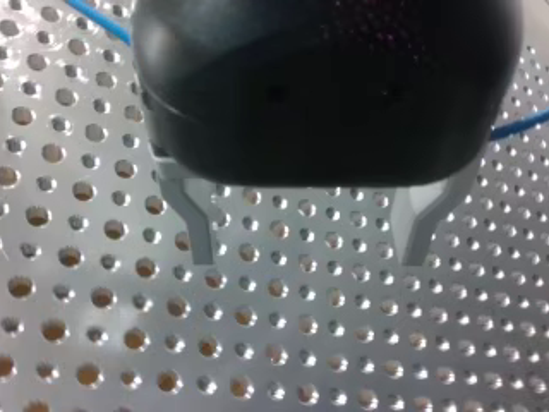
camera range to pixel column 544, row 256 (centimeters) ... 30.1
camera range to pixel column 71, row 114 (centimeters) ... 22.3
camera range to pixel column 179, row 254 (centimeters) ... 21.5
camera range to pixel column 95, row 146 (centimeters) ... 22.1
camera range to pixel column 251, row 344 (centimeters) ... 21.1
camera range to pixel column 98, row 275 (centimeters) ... 19.9
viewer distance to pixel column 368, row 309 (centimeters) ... 24.0
